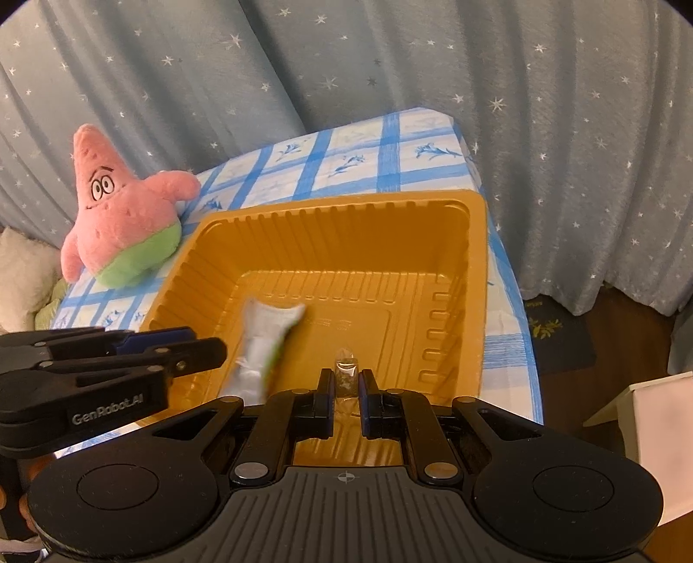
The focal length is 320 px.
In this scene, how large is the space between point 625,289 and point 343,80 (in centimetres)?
111.4

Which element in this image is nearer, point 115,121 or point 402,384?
point 402,384

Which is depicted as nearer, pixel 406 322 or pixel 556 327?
pixel 406 322

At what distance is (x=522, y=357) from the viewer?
0.662 feet

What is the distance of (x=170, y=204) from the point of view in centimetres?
40.1

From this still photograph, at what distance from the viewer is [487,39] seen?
0.395m

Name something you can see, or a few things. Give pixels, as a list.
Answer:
- small clear-wrapped snack [345, 377]

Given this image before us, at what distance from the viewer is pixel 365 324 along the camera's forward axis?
25.8 cm

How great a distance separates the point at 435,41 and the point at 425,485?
596 millimetres

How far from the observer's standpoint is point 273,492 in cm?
5.0

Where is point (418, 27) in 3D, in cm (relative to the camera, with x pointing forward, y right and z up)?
(38.4, 12.0, 45.0)

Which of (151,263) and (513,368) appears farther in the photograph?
(151,263)

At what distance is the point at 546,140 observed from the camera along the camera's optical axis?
20.91 inches

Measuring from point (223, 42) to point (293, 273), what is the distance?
0.429 m

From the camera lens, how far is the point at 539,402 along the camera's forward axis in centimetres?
18.2

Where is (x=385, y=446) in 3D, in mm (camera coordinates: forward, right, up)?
(196, 26, -96)

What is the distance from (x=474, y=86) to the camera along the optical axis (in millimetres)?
458

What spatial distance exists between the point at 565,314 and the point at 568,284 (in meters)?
0.131
